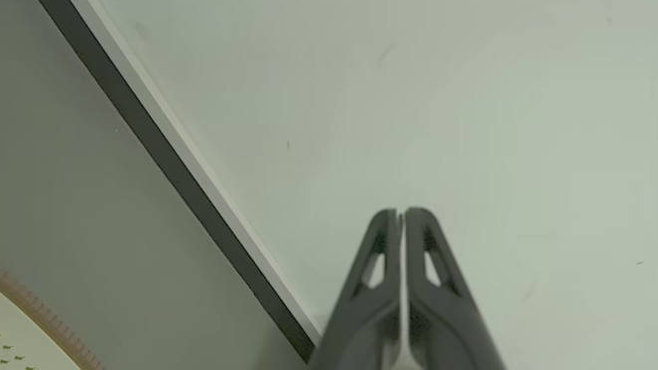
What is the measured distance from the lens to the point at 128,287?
2.087 feet

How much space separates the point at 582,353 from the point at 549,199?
0.322 metres

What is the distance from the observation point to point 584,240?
2.092ft

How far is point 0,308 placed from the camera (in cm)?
37.1

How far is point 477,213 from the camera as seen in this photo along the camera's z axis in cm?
65.6

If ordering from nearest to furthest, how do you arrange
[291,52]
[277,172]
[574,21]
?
[574,21]
[291,52]
[277,172]

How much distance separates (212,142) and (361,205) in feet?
0.742

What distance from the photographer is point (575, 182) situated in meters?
0.595

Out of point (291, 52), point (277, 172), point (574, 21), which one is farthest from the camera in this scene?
point (277, 172)

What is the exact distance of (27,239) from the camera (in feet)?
1.782

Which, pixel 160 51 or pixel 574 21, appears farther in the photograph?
pixel 160 51

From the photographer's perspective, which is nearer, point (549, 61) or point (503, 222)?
point (549, 61)

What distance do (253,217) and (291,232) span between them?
62mm

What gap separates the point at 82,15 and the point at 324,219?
0.406 m

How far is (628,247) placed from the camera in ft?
2.057

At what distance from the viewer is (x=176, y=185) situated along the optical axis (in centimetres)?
75.1

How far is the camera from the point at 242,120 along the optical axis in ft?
2.192

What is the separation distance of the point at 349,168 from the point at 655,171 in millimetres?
394

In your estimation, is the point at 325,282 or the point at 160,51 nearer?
the point at 160,51

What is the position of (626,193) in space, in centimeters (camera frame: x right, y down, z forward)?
(38.7, 1.1, 58.6)

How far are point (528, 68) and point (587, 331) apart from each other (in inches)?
17.96

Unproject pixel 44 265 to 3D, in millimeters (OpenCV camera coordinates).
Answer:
(-302, 86, 550)

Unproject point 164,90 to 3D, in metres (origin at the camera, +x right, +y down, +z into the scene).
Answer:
(-0.216, -0.126, 0.672)
